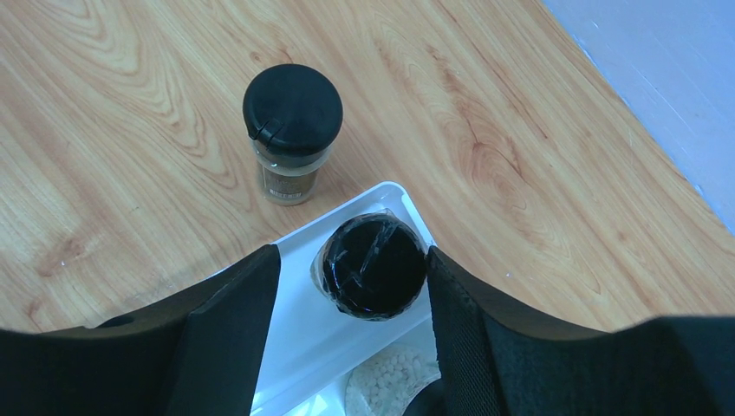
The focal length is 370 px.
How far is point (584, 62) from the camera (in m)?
0.34
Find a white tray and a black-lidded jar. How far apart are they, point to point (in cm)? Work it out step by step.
White tray: pixel (320, 342), depth ~ 23.3 cm
Black-lidded jar: pixel (292, 103), depth ~ 15.1 cm
Gap across the image ~ 12.8 cm
Depth gap = 23.3 - 15.1 = 8.2 cm
Total distance = sqrt(gap across the image**2 + depth gap**2) = sqrt(12.8**2 + 8.2**2) = 15.2 cm
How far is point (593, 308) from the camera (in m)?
0.28
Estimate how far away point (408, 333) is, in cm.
24.6
